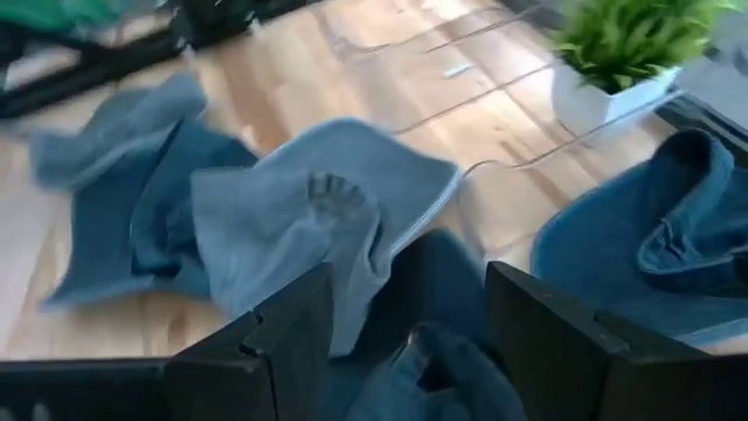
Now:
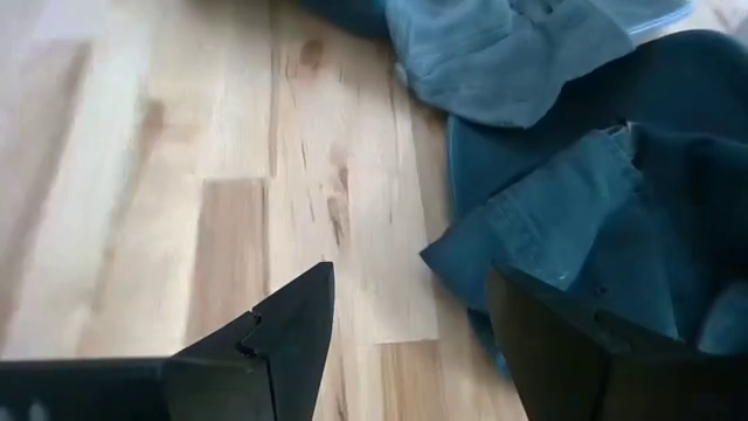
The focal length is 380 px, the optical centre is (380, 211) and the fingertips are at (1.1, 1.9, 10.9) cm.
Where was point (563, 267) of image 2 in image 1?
out of view
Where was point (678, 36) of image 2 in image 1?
[431, 233]
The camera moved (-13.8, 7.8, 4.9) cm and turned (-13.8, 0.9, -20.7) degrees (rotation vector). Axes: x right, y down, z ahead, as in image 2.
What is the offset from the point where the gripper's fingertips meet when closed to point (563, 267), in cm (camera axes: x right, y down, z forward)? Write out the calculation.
Match in image 1: out of view, so can't triangulate
Estimated depth: about 17.2 cm
Right of the camera = (x - centre x) * depth / focal length = (563 - 380) * 17.2 / 380 = 8.3 cm
Down from the camera = (y - centre y) * depth / focal length = (267 - 211) * 17.2 / 380 = 2.5 cm
Offset = (right, down, depth) - fingertips = (8.3, 2.5, 17.2) - (1.1, 1.9, 10.9) = (7.2, 0.6, 6.3) cm
Between the fingers? no
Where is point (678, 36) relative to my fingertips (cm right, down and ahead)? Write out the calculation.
Match in image 1: (431, 233)
Lens distortion: small
Corrected for the turn = (431, 233) rotated by (13.8, -0.9, 20.7) degrees = (431, 159)
Shift in x = 431 - 678 = -247 px
Pixels from centre = 431 - 380 = 51 px
Depth = (focal length * move right - pixels from centre * move ahead) / shift = (380 * (-13.8) - 51 * 4.9) / (-247) = (-5244 - 249.9) / (-247) = -5493.9 / (-247) = 22.2 cm
Right of the camera: about 17.6 cm
Down from the camera: about -10.3 cm
Offset = (right, down, depth) - fingertips = (17.6, -10.3, 22.2) - (1.1, 1.9, 10.9) = (16.5, -12.2, 11.3) cm
Between the fingers? no
